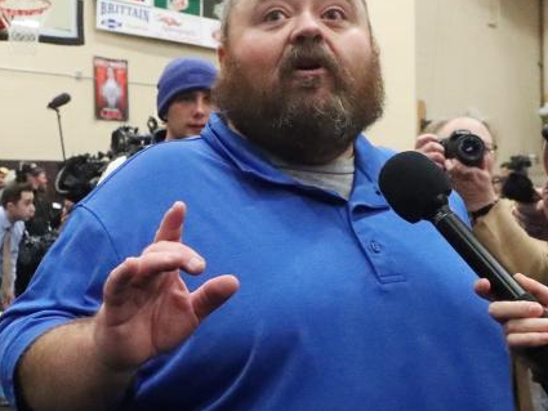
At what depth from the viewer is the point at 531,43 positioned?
1162 centimetres

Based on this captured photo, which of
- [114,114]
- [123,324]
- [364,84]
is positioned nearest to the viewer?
[123,324]

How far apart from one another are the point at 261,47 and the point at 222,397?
564 millimetres

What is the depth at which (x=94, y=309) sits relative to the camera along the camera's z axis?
105cm

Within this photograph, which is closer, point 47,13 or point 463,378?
point 463,378

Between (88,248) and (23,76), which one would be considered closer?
(88,248)

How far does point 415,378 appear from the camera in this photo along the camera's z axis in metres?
1.05

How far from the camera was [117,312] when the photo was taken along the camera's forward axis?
881 millimetres

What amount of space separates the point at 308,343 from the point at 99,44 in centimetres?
874

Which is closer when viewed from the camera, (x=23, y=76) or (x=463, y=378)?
(x=463, y=378)

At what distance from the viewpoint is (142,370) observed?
1012mm

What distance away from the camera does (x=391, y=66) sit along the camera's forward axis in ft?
32.7

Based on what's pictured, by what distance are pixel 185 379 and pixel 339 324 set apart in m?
0.21

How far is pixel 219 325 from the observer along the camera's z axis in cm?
100

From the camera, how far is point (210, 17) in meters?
10.4

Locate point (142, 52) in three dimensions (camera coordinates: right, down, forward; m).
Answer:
(-1.53, -1.77, 9.70)

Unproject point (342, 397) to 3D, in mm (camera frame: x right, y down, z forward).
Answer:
(86, 241, 1003)

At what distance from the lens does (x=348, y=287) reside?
107 cm

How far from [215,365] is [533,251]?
1.22 meters

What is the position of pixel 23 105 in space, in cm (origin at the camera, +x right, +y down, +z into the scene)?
(-263, -105, 875)

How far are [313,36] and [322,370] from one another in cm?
53

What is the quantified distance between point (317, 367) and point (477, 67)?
10.2 meters

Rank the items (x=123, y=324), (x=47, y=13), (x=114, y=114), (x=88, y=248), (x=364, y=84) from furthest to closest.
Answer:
1. (x=114, y=114)
2. (x=47, y=13)
3. (x=364, y=84)
4. (x=88, y=248)
5. (x=123, y=324)
